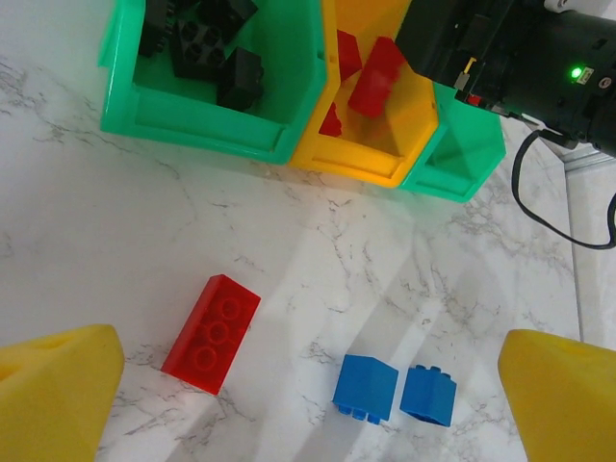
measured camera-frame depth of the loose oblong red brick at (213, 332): 23 centimetres
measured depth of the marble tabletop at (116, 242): 22 centimetres
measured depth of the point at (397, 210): 39 centimetres
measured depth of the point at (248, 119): 24 centimetres
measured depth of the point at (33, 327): 19 centimetres
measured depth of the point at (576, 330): 62 centimetres
